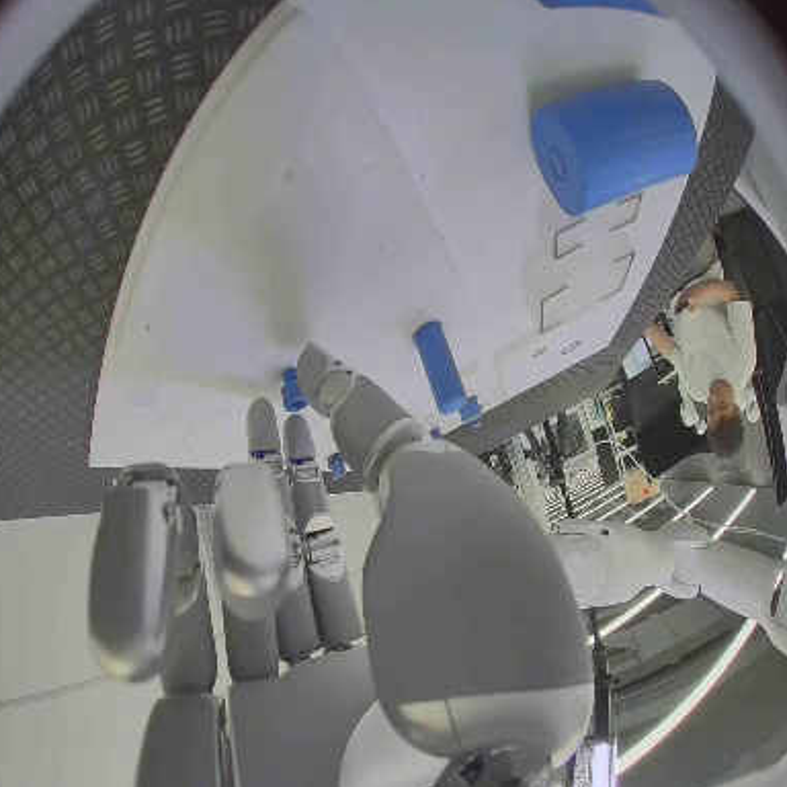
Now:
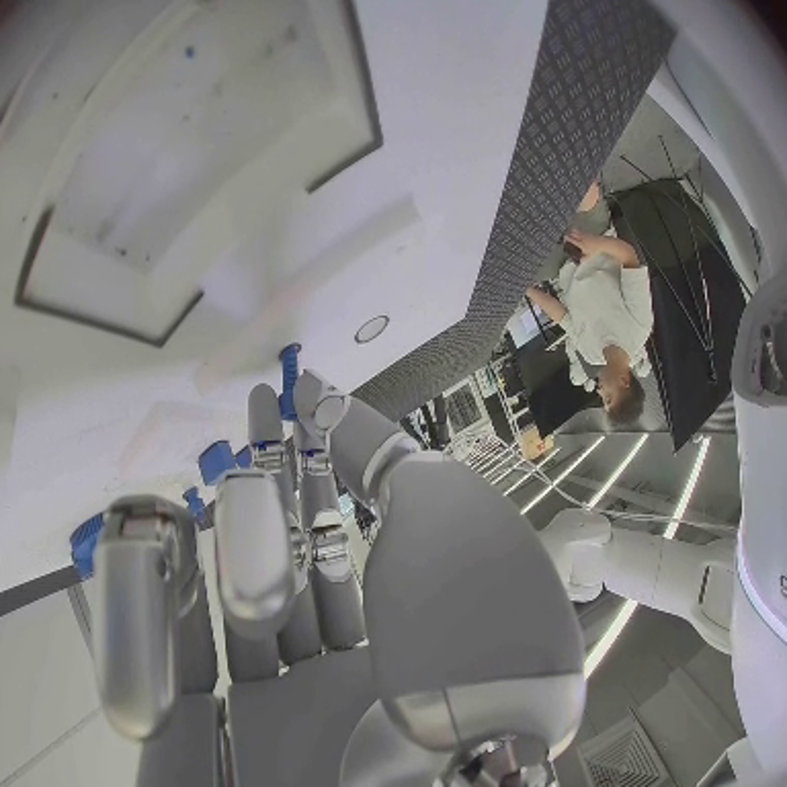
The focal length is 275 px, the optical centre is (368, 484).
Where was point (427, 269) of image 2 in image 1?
[601, 320]
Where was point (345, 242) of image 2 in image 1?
[583, 308]
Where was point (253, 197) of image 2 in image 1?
[584, 296]
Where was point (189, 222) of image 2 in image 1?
[573, 300]
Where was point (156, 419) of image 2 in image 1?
[473, 367]
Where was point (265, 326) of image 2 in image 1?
[541, 336]
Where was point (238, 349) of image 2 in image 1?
[526, 343]
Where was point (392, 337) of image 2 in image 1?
[571, 355]
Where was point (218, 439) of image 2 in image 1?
[474, 395]
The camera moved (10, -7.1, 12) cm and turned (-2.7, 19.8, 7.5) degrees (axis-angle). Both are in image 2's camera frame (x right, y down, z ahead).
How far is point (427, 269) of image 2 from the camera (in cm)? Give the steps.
Match in image 1: (601, 320)
Lens distortion: too large to triangulate
Depth by eye ≈ 12.7 cm
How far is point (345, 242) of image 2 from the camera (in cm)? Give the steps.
Match in image 1: (583, 308)
Lens distortion: too large to triangulate
Depth by eye ≈ 8.3 cm
